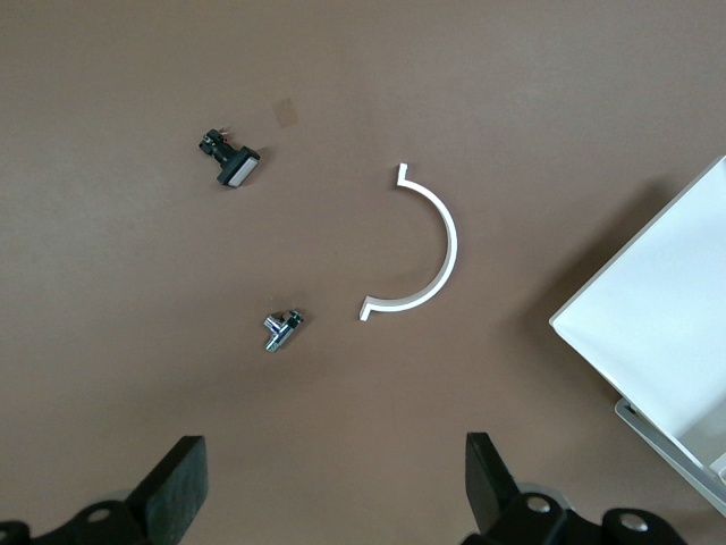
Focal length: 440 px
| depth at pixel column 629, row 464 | 23.7 inches |
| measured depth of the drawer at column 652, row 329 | 19.1 inches |
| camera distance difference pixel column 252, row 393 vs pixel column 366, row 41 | 3.4 inches |
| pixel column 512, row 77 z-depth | 19.8 inches |
